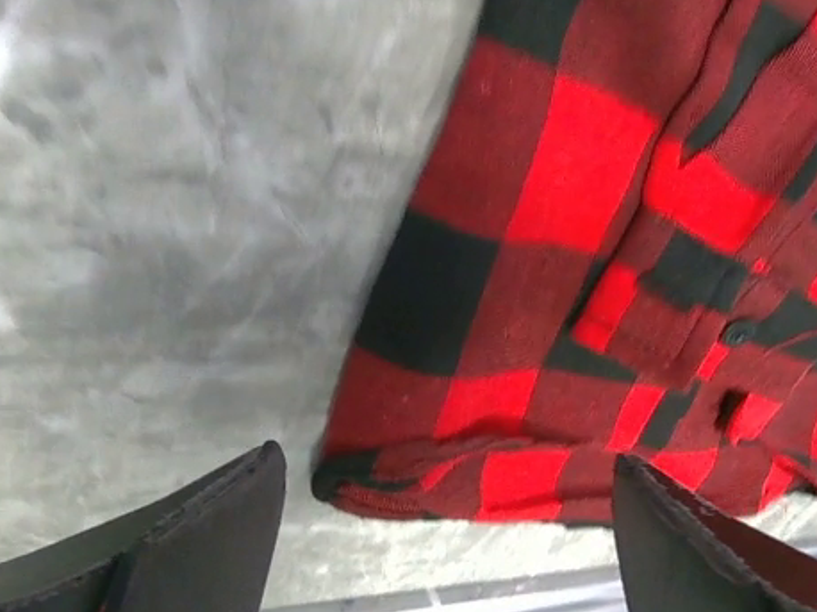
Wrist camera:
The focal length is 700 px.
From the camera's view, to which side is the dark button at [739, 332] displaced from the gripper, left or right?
Right.
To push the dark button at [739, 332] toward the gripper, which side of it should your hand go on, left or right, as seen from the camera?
Right.
